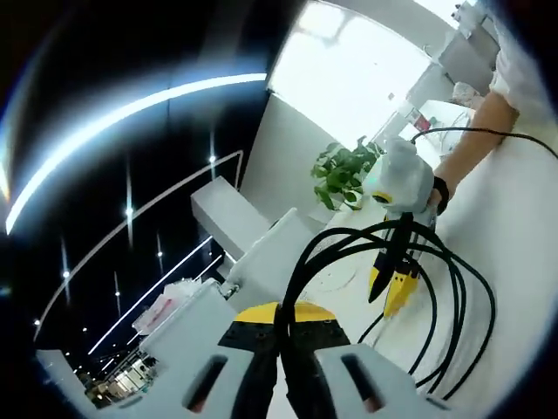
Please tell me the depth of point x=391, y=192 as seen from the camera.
Looks like 175mm.
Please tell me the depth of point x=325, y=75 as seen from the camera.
Looks like 1951mm.
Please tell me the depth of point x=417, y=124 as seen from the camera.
Looks like 470mm.
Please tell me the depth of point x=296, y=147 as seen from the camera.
Looks like 2960mm.
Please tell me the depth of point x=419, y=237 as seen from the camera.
Looks like 165mm.
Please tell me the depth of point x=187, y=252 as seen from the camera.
Looks like 4555mm.
